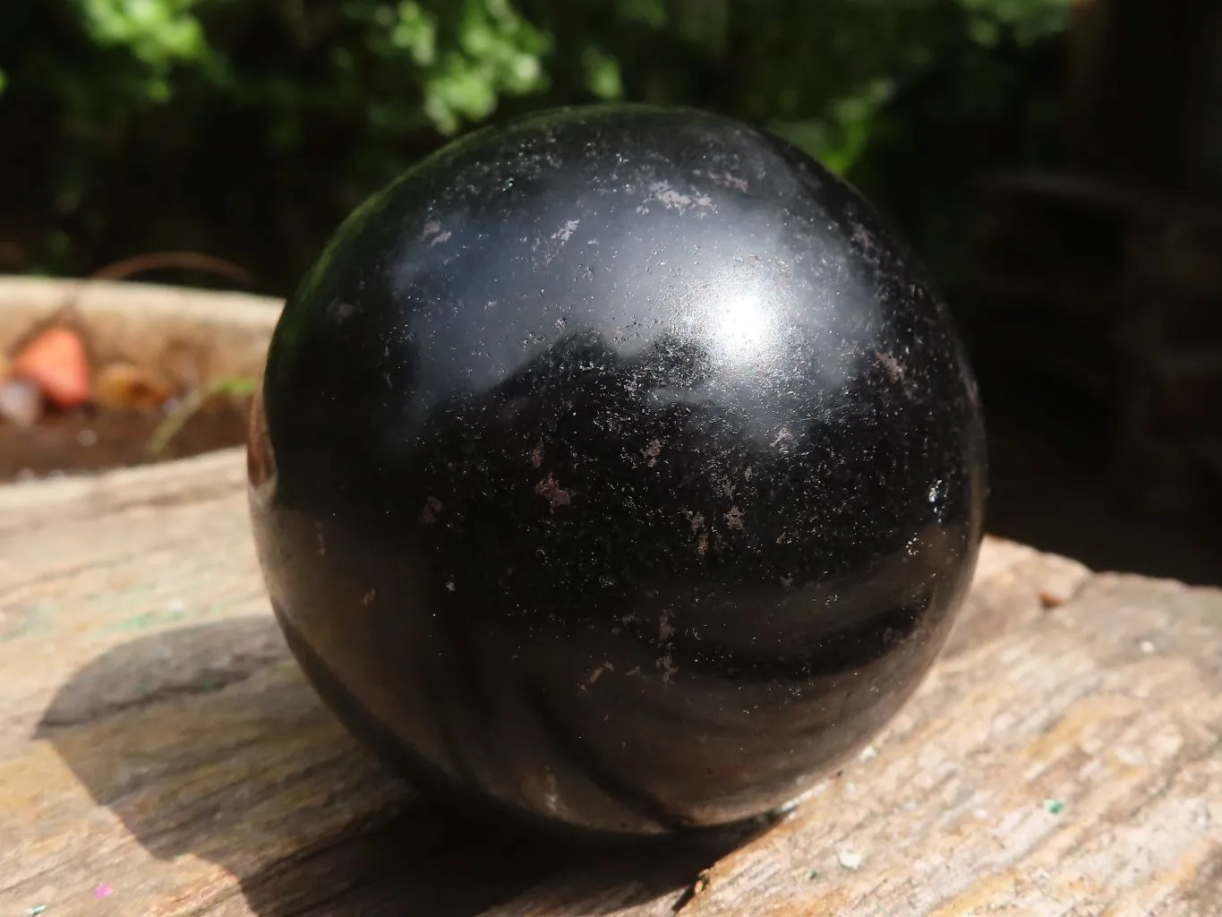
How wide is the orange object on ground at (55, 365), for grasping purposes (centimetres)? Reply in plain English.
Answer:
The orange object on ground at (55, 365) measures 2.4 cm across.
